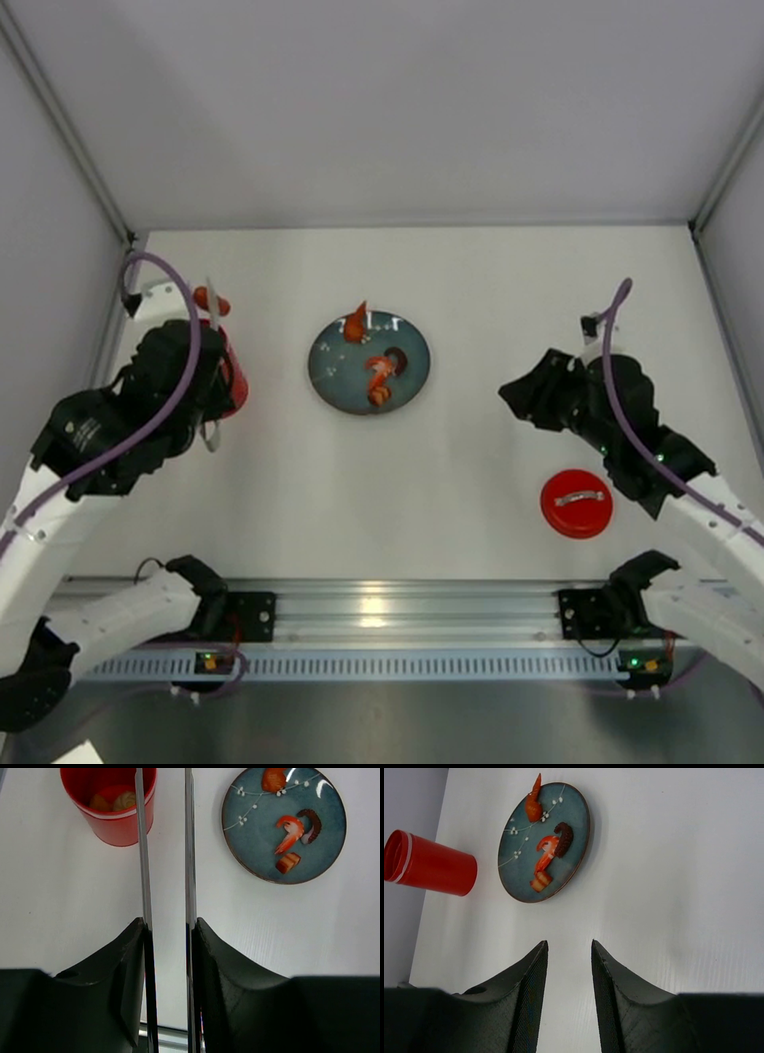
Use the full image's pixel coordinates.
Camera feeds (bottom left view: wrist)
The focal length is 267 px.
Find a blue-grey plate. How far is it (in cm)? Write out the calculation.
Location: (253, 835)
Opposite edges: (222, 821), (346, 821)
Span in pixels = 346 - 222 = 124 px
Real span ≈ 21.1 cm
Depth = focal length · real span / span in pixels = 267 · 21.1 / 124 = 45.4 cm
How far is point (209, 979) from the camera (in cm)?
7.4
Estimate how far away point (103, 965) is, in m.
0.08
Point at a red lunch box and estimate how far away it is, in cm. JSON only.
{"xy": [109, 787], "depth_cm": 41.8}
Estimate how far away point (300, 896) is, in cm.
45.1
